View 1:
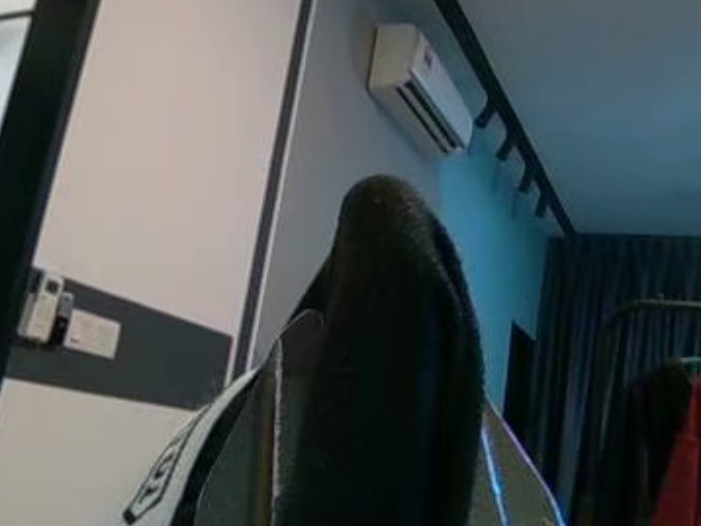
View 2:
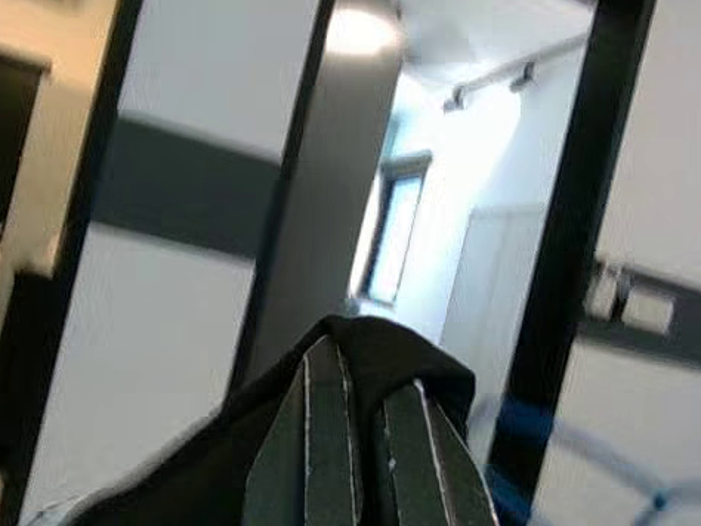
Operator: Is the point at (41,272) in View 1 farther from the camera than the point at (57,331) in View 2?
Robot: Yes
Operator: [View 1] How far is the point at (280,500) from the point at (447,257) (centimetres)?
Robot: Approx. 2.7 centimetres
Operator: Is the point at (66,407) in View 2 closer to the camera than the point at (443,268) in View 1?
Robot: No
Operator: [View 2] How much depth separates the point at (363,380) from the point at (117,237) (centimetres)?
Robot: Approx. 93.1 centimetres
